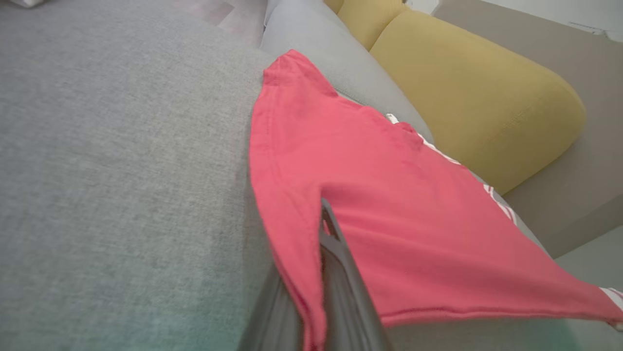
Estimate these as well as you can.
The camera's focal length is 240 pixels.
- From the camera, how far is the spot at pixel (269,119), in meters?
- Looks like 0.192 m.
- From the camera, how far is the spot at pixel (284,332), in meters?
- Looks like 0.056 m.
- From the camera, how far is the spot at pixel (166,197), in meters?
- Looks like 0.120 m.
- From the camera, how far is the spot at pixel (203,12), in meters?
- Looks like 1.418 m.
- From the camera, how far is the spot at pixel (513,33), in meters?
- Looks like 1.036 m.
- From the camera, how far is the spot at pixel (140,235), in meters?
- Looks like 0.104 m.
